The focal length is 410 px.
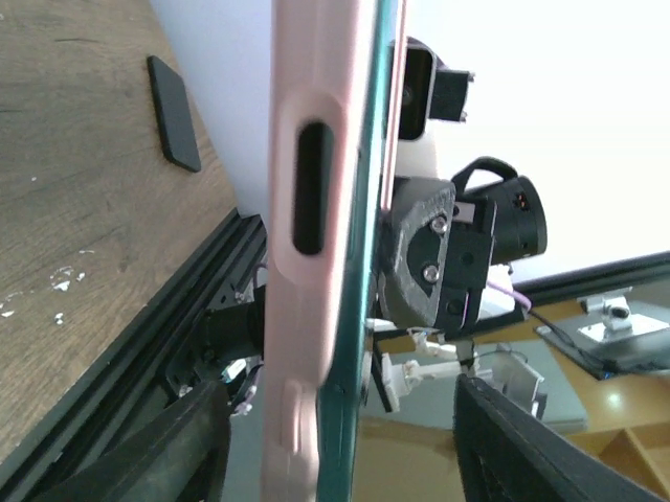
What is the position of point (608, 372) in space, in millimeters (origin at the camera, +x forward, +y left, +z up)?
(594, -394, -173)

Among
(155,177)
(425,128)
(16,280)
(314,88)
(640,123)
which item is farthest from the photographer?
(640,123)

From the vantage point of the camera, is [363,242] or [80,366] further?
[80,366]

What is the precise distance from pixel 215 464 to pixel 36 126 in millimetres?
366

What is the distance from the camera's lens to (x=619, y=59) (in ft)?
1.970

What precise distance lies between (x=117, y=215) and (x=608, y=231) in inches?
30.29

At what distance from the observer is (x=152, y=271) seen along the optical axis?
1.405ft

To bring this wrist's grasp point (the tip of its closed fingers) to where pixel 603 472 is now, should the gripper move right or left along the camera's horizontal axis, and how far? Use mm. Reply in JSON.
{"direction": "right", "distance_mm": 35}

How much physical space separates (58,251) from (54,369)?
0.092m

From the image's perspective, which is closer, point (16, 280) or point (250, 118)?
point (16, 280)

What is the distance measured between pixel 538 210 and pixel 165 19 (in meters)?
0.629

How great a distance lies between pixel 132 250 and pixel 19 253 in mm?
119

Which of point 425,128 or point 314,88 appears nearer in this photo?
point 314,88

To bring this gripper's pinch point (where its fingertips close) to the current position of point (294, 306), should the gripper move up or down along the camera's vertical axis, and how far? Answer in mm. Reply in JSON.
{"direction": "up", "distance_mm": 27}

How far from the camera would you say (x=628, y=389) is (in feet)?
10.848

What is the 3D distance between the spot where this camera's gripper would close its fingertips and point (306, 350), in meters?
0.038

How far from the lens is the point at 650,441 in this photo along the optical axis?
10.050 ft

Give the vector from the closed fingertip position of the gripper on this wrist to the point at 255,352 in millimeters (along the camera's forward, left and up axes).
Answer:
(371, 95, -77)

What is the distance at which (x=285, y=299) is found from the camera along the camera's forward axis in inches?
2.38

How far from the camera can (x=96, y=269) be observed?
35.6 cm

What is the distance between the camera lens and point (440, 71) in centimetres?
18.7

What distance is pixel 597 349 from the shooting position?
70.0 cm

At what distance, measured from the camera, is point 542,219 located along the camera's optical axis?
0.260 metres

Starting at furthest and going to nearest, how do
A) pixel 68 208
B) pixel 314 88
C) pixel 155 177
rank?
1. pixel 155 177
2. pixel 68 208
3. pixel 314 88

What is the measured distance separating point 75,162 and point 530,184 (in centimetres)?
37.5

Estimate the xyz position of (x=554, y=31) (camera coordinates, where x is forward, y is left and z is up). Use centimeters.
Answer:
(59.1, -31.3, 32.5)

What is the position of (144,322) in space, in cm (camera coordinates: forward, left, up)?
(40.0, 19.1, -6.7)
